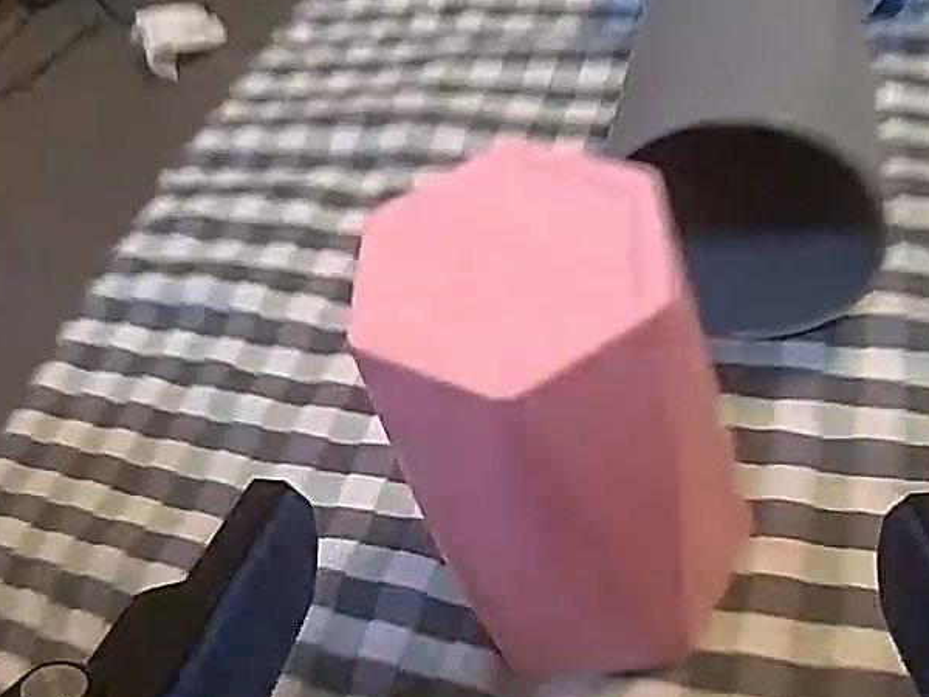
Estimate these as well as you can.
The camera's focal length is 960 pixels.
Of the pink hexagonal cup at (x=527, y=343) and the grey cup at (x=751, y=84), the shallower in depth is the pink hexagonal cup.
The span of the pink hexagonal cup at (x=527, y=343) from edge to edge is 5.1 centimetres.
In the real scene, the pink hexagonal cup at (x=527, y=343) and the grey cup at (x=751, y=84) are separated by 10.1 centimetres, point to point.
